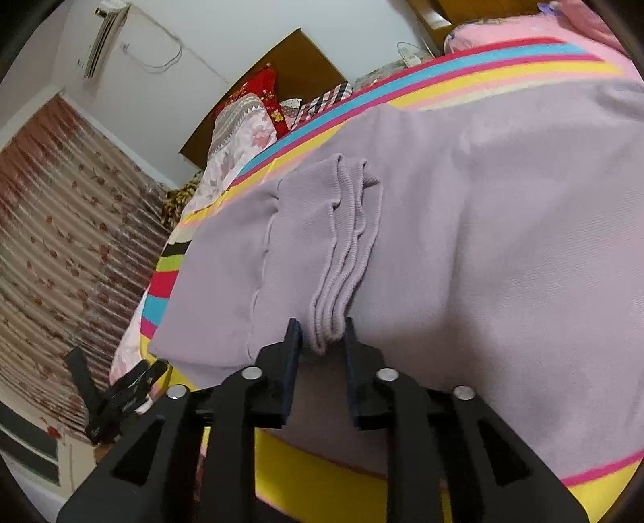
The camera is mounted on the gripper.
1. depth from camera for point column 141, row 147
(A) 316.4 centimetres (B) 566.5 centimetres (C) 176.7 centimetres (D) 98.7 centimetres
(C) 176.7 centimetres
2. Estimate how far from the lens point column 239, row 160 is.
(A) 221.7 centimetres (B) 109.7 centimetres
(B) 109.7 centimetres
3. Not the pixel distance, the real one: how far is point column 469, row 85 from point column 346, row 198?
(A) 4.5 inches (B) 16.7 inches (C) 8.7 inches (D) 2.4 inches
(C) 8.7 inches
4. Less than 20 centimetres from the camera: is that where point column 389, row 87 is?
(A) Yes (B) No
(B) No
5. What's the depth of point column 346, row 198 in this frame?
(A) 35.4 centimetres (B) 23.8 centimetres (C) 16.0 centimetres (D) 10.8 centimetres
(C) 16.0 centimetres
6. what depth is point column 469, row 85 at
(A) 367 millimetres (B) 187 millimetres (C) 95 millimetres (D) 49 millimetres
(B) 187 millimetres
